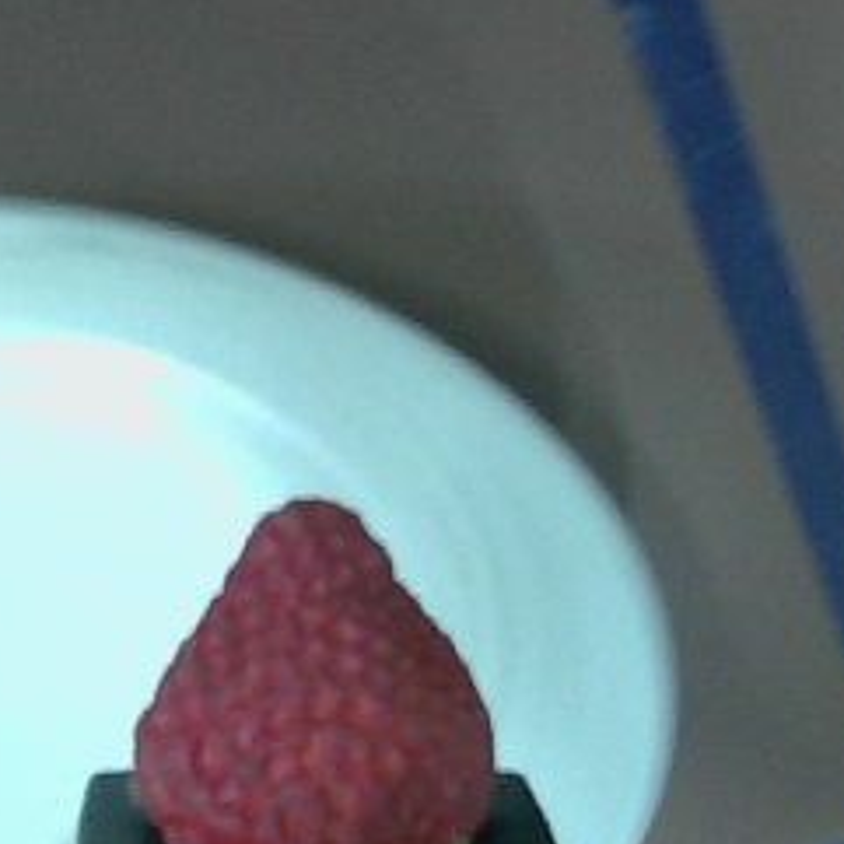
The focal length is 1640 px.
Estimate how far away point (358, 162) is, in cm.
19.5
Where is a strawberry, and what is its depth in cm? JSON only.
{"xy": [313, 733], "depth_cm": 12.4}
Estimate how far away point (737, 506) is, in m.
0.236
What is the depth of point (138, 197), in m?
0.195
